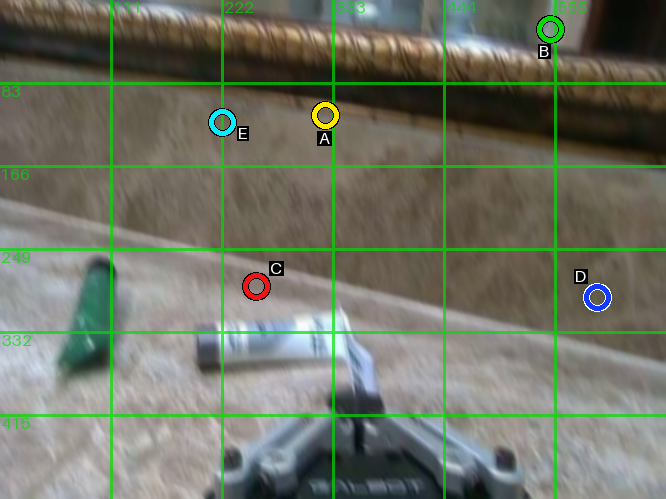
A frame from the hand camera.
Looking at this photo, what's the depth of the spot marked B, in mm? The z-distance from the camera to the spot marked B is 1785 mm.
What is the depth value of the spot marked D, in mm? The camera sees the spot marked D at a depth of 351 mm.
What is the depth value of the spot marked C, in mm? The range from the camera to the spot marked C is 387 mm.
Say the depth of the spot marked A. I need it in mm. The camera's distance to the spot marked A comes out to 380 mm.
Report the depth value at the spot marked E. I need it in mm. Judging by eye, the spot marked E is 406 mm from the camera.
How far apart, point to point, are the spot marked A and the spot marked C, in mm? Between the spot marked A and the spot marked C, the distance is 136 mm.
